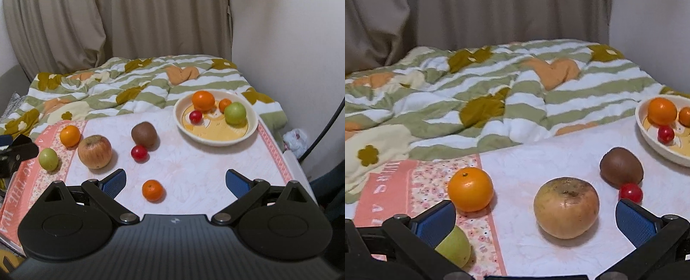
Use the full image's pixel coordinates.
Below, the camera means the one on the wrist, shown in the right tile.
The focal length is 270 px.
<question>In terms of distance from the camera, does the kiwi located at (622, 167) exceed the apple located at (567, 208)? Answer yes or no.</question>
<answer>yes</answer>
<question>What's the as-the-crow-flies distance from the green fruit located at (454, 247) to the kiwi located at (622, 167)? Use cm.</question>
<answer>22.9cm</answer>
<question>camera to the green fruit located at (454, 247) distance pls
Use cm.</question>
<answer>25.3cm</answer>
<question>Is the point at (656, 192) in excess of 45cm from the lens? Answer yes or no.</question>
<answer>no</answer>
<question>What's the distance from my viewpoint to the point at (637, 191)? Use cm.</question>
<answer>30.9cm</answer>
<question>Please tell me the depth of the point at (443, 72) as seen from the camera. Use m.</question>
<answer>1.086m</answer>
